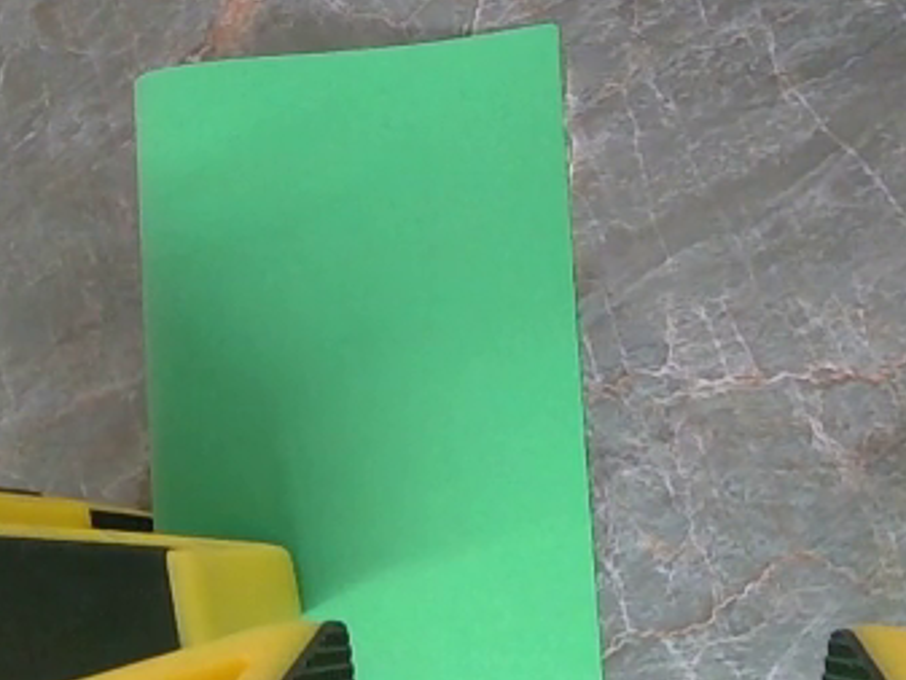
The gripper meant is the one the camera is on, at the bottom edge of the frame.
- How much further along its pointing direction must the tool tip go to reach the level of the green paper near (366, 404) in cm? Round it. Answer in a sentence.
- The along-axis distance from the fingertips to the green paper near (366, 404) works out to 10 centimeters.
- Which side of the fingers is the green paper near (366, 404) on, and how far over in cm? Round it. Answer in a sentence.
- Measured left/right from the fingertips, the green paper near (366, 404) sits 4 centimeters left.
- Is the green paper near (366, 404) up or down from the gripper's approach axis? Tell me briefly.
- Go down.
